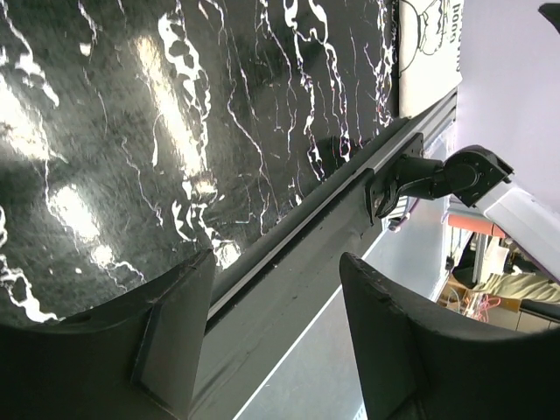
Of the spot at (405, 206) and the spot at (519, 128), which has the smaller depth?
the spot at (405, 206)
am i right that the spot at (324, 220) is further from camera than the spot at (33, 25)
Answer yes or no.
yes
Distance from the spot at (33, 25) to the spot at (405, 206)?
54.9 centimeters
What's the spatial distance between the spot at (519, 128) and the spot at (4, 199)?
83.6 centimeters
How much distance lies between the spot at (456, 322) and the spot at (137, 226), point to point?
21.8 centimeters
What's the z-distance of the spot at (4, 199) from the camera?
18.0 centimeters
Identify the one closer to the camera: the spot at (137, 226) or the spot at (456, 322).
the spot at (456, 322)
